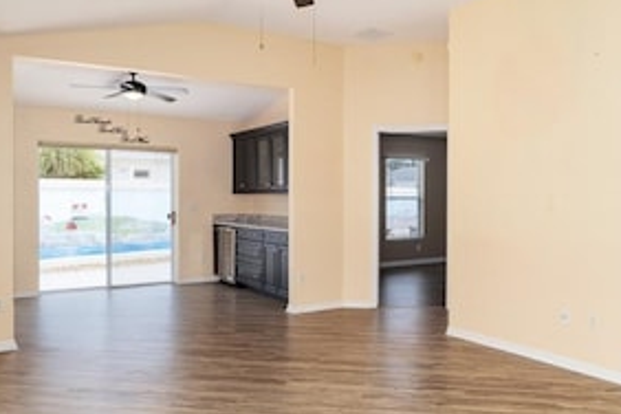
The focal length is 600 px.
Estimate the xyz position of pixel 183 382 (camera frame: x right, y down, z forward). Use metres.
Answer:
(-0.86, 1.23, 4.35)

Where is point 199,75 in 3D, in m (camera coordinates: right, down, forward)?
(-1.07, -1.31, 6.14)

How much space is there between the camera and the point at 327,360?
480 cm

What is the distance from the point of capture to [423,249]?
34.5 ft

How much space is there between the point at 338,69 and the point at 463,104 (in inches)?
77.6

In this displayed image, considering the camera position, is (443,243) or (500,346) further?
(443,243)

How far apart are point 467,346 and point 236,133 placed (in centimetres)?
546

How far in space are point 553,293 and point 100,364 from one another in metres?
3.57

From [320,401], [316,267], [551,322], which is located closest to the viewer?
[320,401]

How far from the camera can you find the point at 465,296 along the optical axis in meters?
5.35

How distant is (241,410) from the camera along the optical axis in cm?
372

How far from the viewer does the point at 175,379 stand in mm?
4403

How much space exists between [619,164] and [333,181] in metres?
3.46

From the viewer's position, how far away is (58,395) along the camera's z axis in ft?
13.6

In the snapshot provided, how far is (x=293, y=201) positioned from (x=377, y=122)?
1.32 metres

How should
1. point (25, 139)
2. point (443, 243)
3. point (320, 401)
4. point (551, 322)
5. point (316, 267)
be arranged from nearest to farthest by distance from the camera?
point (320, 401) < point (551, 322) < point (316, 267) < point (25, 139) < point (443, 243)

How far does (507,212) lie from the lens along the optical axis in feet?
16.2

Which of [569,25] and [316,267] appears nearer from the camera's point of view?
[569,25]

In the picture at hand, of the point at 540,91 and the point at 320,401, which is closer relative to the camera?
the point at 320,401

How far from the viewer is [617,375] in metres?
3.98

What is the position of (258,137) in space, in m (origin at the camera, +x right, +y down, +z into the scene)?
(-0.69, -0.99, 8.73)

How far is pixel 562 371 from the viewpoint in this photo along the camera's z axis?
431 cm

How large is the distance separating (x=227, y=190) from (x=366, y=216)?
3.25 m
